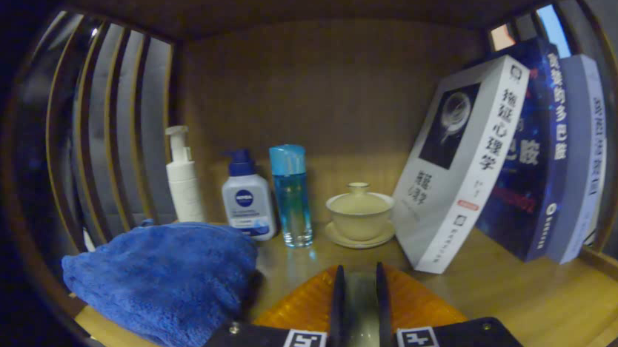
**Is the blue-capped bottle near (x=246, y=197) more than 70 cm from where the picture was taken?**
no

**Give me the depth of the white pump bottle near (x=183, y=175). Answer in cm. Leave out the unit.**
29.8

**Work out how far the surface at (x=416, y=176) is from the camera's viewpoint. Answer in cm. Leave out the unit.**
27.1

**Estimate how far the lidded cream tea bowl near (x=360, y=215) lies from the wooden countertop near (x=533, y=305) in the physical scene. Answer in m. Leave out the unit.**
0.199

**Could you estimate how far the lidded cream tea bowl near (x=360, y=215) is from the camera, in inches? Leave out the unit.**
9.5

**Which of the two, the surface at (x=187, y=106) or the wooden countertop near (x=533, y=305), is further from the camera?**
surface at (x=187, y=106)

